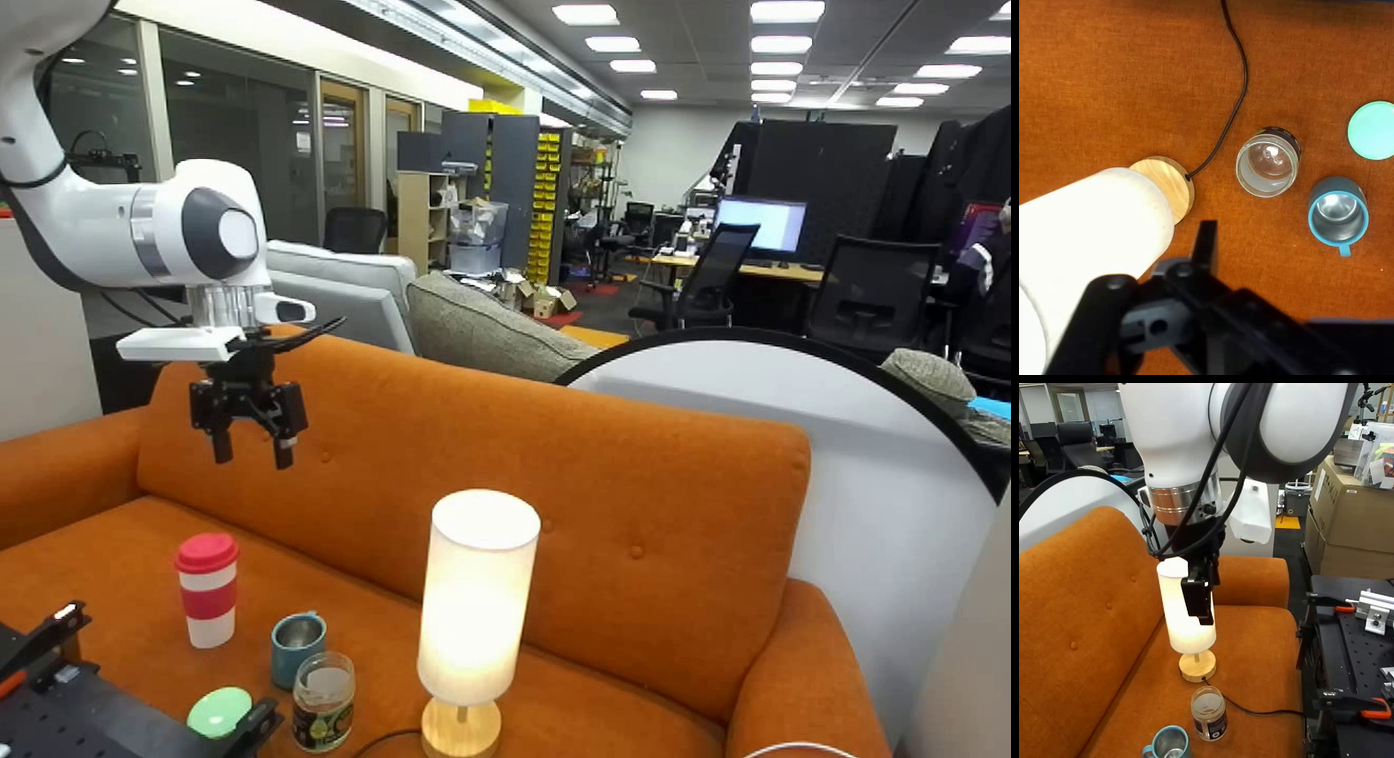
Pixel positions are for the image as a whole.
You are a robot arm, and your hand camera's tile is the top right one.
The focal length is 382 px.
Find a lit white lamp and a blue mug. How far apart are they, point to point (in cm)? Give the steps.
Lit white lamp: pixel (1077, 244), depth ≈ 36.1 cm
Blue mug: pixel (1337, 234), depth ≈ 55.3 cm
Gap in the image plane ≈ 28.8 cm
Depth gap = 55.3 − 36.1 = 19.2 cm
Total distance = √(gap in the image plane² + depth gap²) = √(28.8² + 19.2²) = 34.6 cm
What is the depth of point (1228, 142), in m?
0.622
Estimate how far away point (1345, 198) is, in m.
0.551
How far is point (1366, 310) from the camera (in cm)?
65.9
